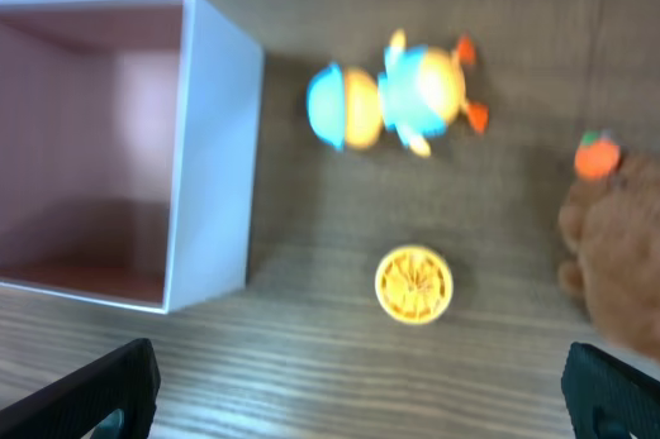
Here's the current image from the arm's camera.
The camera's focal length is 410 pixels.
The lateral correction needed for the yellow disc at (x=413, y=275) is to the right.
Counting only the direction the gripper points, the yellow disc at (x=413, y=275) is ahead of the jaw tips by 15.8 cm.
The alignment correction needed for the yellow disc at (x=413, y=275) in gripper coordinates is 3.2 cm to the right and 8.1 cm down.
